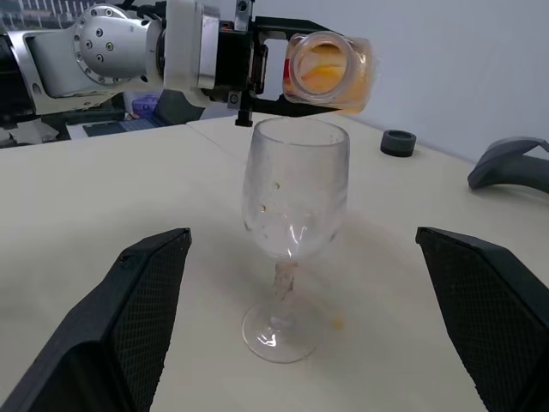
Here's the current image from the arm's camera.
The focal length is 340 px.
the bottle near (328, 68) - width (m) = 0.054
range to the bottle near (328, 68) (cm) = 19.9
